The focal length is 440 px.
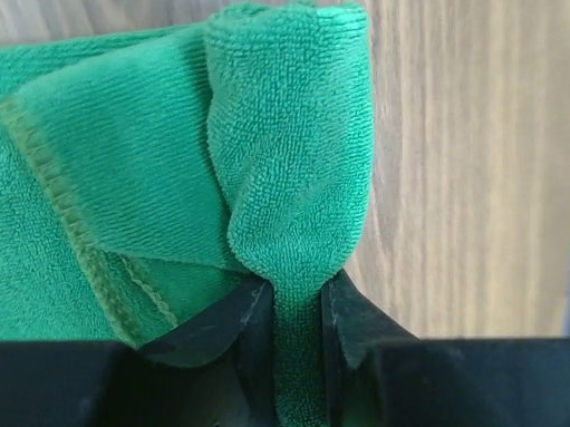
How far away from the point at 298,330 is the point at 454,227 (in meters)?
0.092

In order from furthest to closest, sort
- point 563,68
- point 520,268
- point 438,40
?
point 520,268, point 563,68, point 438,40

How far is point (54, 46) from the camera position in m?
0.109

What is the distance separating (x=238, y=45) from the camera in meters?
0.100

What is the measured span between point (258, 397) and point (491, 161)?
134 mm

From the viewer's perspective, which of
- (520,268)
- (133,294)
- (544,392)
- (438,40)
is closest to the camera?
(544,392)

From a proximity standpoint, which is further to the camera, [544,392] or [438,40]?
[438,40]

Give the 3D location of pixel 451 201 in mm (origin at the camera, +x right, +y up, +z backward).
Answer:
(67, 5, -173)

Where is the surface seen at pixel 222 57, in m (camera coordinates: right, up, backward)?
(-0.014, 0.036, -0.103)

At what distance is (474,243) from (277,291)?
108mm

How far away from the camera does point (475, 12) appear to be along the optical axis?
5.94 inches

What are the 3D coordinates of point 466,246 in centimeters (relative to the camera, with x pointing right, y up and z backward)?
(7.9, -1.4, -18.3)

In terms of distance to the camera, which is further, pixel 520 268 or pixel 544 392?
pixel 520 268

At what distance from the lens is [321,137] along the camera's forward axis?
0.109m

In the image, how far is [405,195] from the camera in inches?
6.47

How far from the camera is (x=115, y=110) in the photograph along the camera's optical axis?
0.107 meters

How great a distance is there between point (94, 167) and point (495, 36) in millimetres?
144

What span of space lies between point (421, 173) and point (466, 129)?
0.025 m

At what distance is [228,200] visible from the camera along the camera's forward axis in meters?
0.120

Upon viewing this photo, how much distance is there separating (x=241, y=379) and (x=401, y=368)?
0.052m

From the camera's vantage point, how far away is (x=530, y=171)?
0.183m

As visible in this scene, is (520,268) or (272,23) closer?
(272,23)

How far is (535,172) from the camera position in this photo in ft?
0.605
